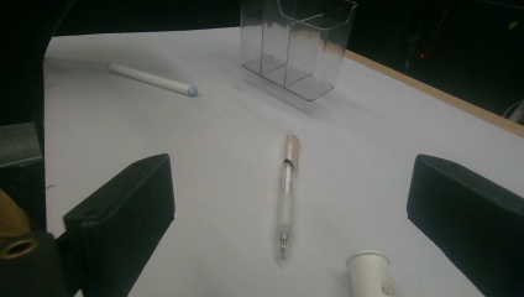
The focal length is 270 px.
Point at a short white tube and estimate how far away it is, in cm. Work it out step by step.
Position in the image: (370, 274)
Endpoints: (348, 279), (390, 272)
Span in pixels = √((390 - 348)² + (279 - 272)²) = 43 px
Actual span ≈ 2.4 cm
Depth = focal length × actual span / span in pixels = 270 × 2.4 / 43 = 15.1 cm
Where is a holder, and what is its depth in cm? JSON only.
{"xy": [297, 46], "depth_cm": 31.4}
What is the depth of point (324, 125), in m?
0.326
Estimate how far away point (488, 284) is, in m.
0.067
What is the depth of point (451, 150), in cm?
30.8
